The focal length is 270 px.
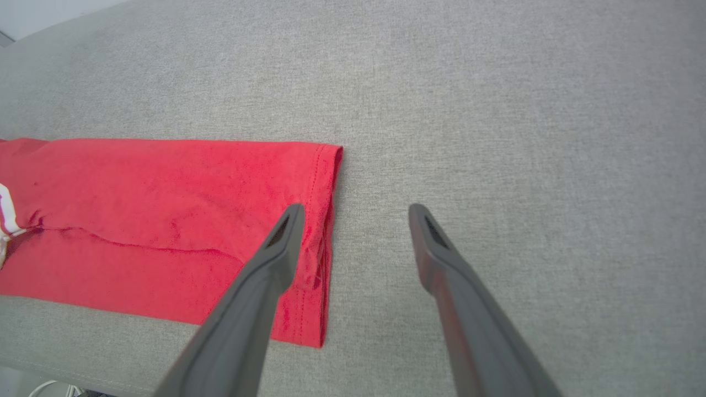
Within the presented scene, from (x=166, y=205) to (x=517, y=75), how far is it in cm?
30.0

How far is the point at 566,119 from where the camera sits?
0.194 meters

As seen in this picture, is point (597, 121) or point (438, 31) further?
point (438, 31)

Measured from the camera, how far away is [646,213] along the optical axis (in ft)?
0.546

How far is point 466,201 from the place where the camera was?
0.615 feet

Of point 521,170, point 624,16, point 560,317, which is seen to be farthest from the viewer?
point 624,16

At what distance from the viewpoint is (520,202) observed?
181 mm

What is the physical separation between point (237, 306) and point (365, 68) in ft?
0.733

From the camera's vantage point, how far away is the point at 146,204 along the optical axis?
0.726ft

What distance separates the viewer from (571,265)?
166mm

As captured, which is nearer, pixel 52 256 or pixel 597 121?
pixel 597 121

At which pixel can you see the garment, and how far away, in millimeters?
[166,215], 214 millimeters

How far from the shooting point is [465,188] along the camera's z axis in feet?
0.623

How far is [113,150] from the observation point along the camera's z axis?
245mm

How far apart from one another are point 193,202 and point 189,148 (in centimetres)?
5.1

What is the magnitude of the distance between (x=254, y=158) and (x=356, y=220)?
0.095m

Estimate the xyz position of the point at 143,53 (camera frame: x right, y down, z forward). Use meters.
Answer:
(-0.247, -0.168, 0.309)

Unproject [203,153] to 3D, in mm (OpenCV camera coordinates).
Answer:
(-124, -35, 224)
